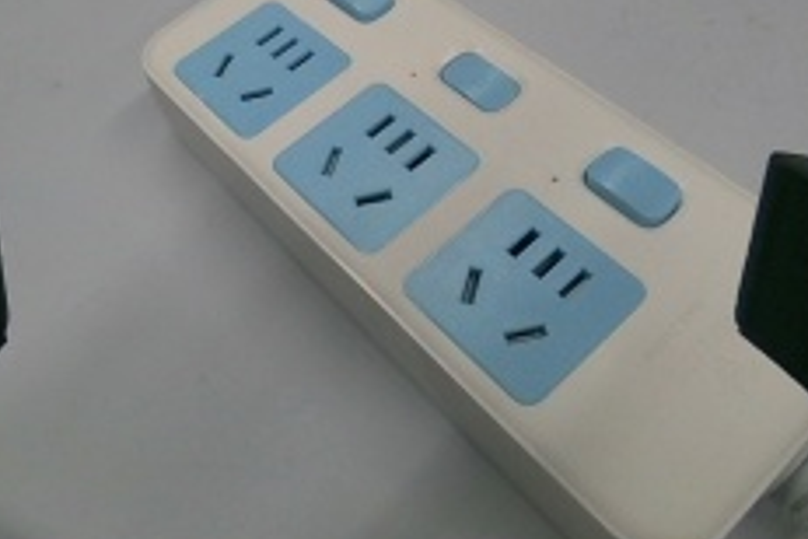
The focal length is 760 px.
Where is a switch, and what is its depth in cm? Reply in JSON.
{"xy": [631, 183], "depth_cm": 15.3}
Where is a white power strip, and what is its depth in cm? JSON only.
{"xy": [414, 225], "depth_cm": 15.8}
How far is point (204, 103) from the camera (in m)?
0.186
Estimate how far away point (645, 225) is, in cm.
15.0
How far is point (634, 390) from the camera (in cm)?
13.4
